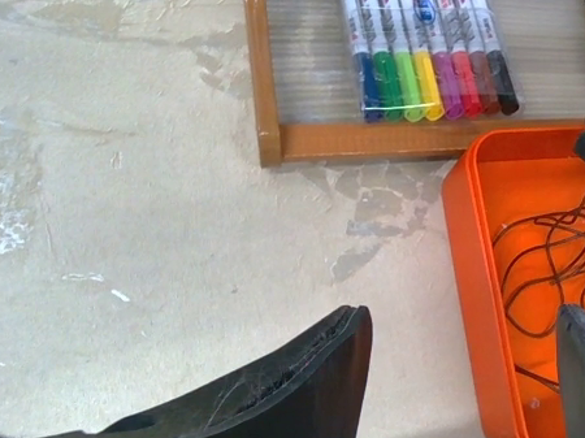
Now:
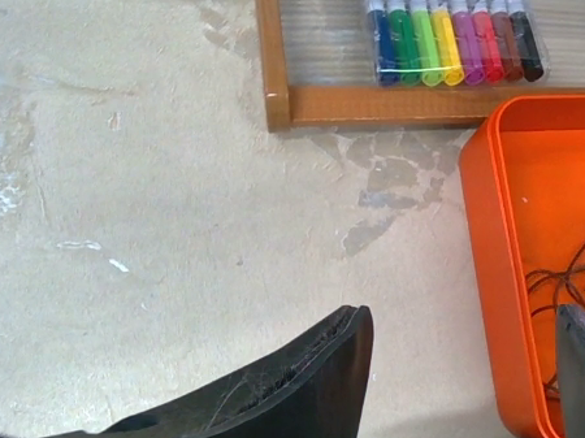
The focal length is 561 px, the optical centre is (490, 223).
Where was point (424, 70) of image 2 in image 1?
[406, 107]
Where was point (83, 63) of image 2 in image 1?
[88, 106]
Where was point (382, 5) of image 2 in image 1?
[367, 48]
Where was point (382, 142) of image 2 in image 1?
[368, 174]
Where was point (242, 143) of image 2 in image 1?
[236, 178]
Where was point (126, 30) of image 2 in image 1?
[128, 75]
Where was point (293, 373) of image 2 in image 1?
on the gripper
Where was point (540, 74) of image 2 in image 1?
[515, 108]
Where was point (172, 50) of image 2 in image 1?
[170, 92]
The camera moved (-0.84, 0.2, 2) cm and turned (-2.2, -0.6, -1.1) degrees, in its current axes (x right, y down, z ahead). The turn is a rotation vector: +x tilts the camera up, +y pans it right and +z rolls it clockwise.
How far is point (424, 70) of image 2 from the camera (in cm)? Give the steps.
Same point in image 1: (406, 107)
Lens distortion: small
Corrected for the turn = (406, 107) rotated by (2.2, 0.6, 1.1) degrees = (414, 83)
Parallax in y = 83 − 70 = 13 px
Pixels from centre = 83 − 223 = -140 px
Depth = (focal length × move down − pixels from centre × move ahead) ÷ parallax = (561 × 0.2 − (-140) × 2) ÷ 13 = (112.2 − (-280)) ÷ 13 = 392.2 ÷ 13 = 30.2 cm
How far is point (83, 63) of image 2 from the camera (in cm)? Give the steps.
Same point in image 1: (88, 106)
Lens distortion: too large to triangulate
Depth ≈ 28.0 cm
